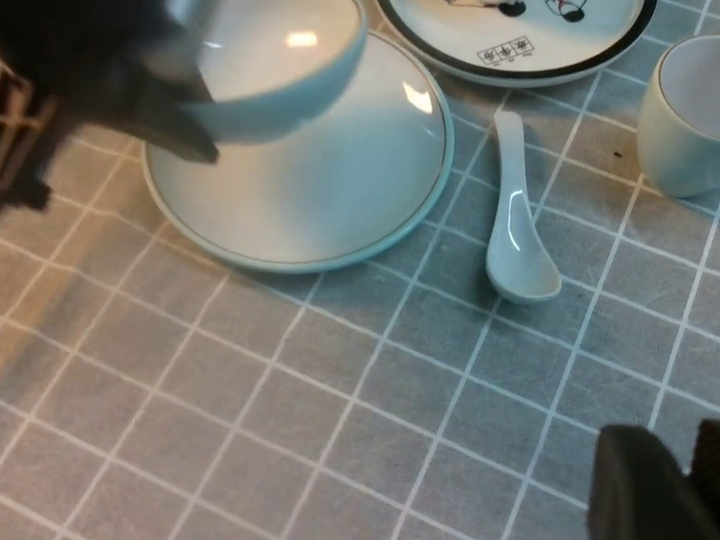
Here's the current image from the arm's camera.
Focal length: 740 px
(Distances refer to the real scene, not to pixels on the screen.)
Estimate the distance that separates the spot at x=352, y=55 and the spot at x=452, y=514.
234 millimeters
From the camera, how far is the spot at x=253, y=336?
That's 409 millimeters.
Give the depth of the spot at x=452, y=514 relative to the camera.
The depth is 364 millimeters.
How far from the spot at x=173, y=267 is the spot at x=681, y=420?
My estimate is 289 millimeters.
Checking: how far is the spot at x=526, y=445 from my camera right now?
That's 377 millimeters.
